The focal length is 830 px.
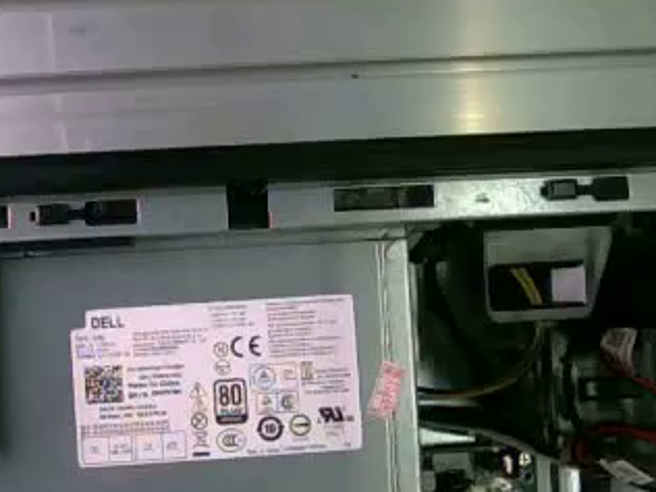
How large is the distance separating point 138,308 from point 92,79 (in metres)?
0.194

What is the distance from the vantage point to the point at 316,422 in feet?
0.738

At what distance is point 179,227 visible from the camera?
21.3cm

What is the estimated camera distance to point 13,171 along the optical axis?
20.5 centimetres

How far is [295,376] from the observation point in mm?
225

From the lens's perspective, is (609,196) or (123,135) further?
(123,135)

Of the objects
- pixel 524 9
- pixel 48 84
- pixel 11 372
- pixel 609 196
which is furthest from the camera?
pixel 524 9

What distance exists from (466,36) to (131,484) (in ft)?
0.920

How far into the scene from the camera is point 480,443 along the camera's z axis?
14.99 inches

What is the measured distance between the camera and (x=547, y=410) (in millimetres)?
392

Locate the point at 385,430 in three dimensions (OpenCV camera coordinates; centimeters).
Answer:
(1.5, 5.1, 22.8)

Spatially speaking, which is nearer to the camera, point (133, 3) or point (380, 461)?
point (380, 461)

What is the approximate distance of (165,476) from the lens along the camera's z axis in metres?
0.217

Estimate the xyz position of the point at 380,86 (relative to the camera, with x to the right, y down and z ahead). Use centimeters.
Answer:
(2.4, -7.5, 40.2)

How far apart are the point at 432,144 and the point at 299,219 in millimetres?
40

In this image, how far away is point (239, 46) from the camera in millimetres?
391

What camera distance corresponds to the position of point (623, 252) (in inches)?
13.46

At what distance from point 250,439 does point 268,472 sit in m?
0.010

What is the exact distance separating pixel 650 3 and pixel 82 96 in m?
0.275

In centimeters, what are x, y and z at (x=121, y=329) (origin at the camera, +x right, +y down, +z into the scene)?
(-5.6, 2.2, 21.7)

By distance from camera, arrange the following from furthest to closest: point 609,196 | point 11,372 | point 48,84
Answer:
point 48,84, point 609,196, point 11,372

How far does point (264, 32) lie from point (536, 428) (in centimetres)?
22.3

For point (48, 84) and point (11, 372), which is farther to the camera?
point (48, 84)
